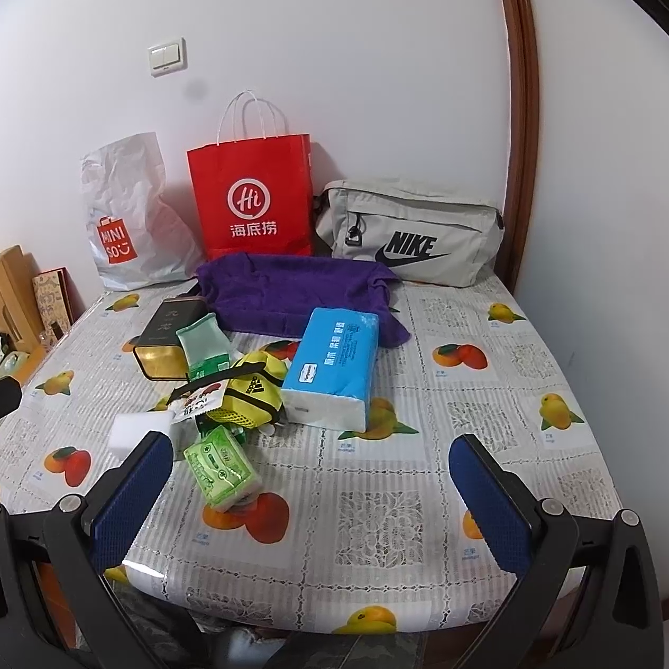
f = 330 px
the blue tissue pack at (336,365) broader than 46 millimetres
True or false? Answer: True
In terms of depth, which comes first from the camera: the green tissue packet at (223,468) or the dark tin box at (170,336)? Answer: green tissue packet
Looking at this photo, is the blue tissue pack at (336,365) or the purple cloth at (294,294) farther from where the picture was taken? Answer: purple cloth
